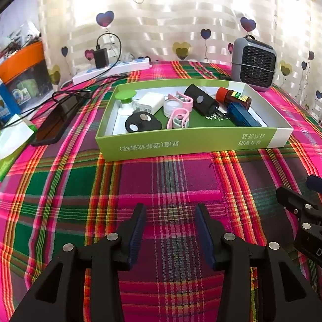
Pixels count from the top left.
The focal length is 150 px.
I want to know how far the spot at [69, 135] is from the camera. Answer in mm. 206 millimetres
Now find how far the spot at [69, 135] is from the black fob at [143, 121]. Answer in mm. 126 millimetres
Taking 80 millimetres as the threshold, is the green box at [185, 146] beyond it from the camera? yes
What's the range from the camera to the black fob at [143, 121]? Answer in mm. 175 millimetres
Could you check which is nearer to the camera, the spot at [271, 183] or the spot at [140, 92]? the spot at [271, 183]
